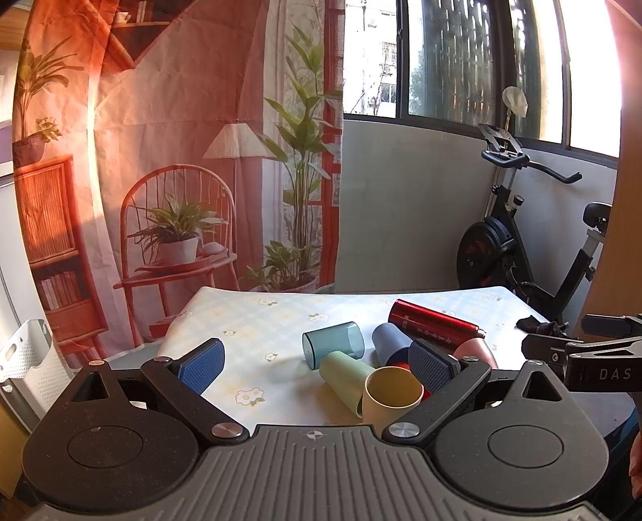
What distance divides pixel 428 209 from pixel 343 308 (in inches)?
48.11

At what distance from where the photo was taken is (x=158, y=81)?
68.5 centimetres

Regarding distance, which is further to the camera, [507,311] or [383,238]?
[383,238]

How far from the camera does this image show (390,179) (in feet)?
5.213

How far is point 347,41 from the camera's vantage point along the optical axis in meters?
1.330

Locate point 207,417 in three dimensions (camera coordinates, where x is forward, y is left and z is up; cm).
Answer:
(6.4, 2.7, -3.6)

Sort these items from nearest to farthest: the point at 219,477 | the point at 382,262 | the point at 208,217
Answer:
1. the point at 219,477
2. the point at 208,217
3. the point at 382,262

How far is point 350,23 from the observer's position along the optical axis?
128.0cm

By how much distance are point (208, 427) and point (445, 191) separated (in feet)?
5.976

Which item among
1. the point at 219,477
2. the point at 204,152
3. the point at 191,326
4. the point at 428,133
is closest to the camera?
the point at 219,477

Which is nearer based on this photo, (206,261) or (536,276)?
(206,261)

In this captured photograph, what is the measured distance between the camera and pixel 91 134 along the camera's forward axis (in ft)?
2.019

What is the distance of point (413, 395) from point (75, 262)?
37.11 inches

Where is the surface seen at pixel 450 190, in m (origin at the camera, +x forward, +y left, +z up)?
(1.617, -0.806, 0.476)

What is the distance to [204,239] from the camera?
99.2 cm

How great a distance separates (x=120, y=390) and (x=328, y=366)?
40.2cm

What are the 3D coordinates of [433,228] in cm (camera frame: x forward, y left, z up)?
(171.0, -71.5, 25.6)

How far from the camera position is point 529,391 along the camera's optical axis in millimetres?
77

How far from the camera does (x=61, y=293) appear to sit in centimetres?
68.5

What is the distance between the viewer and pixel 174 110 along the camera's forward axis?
75.9 centimetres

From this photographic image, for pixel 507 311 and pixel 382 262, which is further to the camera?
pixel 382 262

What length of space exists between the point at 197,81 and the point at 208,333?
2.531 feet

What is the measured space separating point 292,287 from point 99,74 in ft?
3.685
